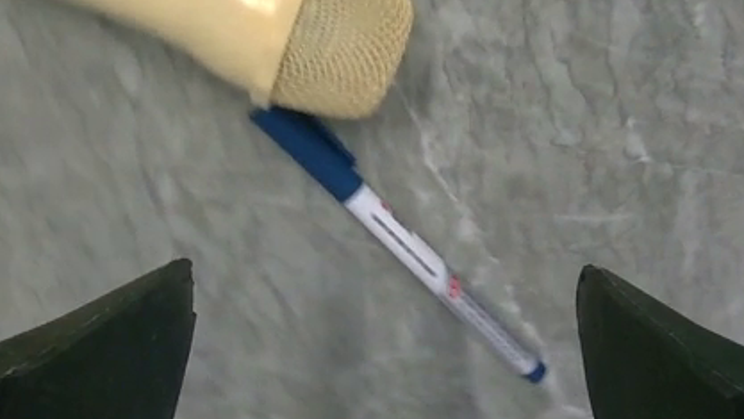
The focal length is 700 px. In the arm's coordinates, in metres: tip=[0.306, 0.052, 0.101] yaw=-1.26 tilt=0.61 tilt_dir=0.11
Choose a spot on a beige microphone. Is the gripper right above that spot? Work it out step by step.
Beige microphone: pixel (275, 8)
Spot straight below the gripper: (357, 187)
Error right in the picture ≈ -0.022 m
Error up in the picture ≈ 0.056 m
Picture right, in the arm's axes = (cos(yaw), sin(yaw)) = (cos(-1.26), sin(-1.26)) = (0.306, -0.952)
Picture up, in the arm's axes = (-sin(yaw), cos(yaw)) = (0.952, 0.306)
Move = error right × picture right + error up × picture up = -0.022 × (0.306, -0.952) + 0.056 × (0.952, 0.306) = (0.047, 0.038) m
Goal = tip + move = (0.306, 0.052) + (0.047, 0.038) = (0.353, 0.090) m
Length of the move = √(0.047² + 0.038²) = 0.060 m
Lined up (within 0.02 m)? 0.060 ≥ 0.02, so no
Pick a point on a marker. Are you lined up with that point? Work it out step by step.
Marker: pixel (298, 132)
Spot straight below the gripper: (357, 187)
Error right in the picture ≈ -0.018 m
Error up in the picture ≈ 0.018 m
Picture right, in the arm's axes = (cos(yaw), sin(yaw)) = (cos(-1.26), sin(-1.26)) = (0.306, -0.952)
Picture up, in the arm's axes = (-sin(yaw), cos(yaw)) = (0.952, 0.306)
Move = error right × picture right + error up × picture up = -0.018 × (0.306, -0.952) + 0.018 × (0.952, 0.306) = (0.012, 0.023) m
Goal = tip + move = (0.306, 0.052) + (0.012, 0.023) = (0.318, 0.075) m
Length of the move = √(0.012² + 0.023²) = 0.026 m
Lined up (within 0.02 m)? 0.026 ≥ 0.02, so no
